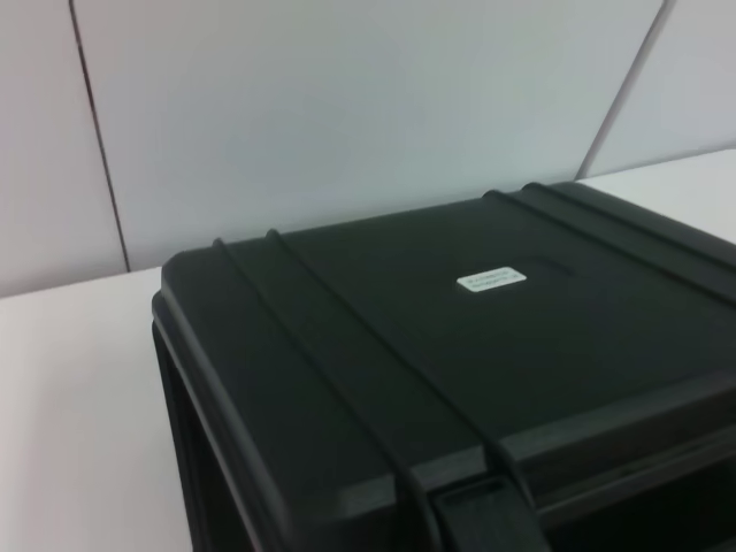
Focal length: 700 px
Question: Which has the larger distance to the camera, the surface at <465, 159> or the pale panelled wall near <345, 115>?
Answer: the surface at <465, 159>

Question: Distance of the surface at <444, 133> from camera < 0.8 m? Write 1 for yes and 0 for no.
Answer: 1

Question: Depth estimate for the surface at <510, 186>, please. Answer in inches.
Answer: The surface at <510, 186> sits about 24.0 in away.

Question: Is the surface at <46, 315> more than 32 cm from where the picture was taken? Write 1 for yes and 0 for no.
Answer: 1

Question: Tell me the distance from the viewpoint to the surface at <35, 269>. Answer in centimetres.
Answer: About 48.4 cm.

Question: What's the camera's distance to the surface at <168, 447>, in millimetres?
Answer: Close to 423 mm.

